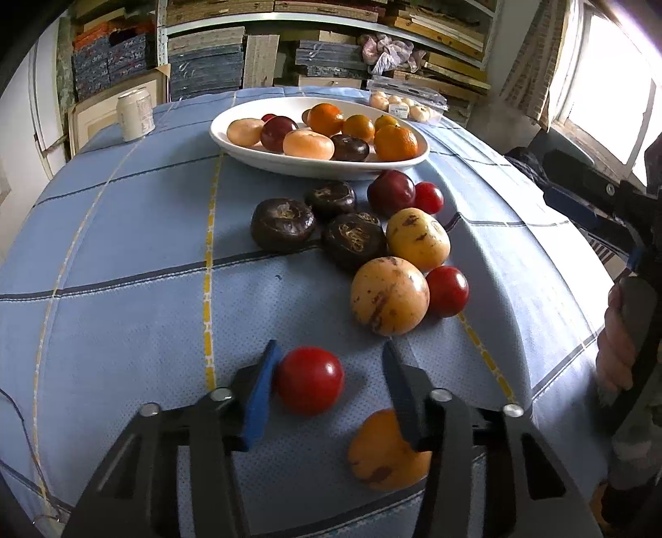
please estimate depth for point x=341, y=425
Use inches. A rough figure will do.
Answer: I'd say 4 inches.
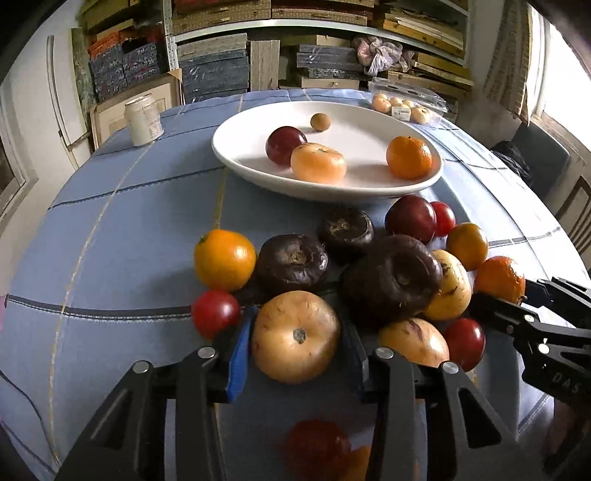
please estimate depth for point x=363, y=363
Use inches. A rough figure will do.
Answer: I'd say 3 inches.
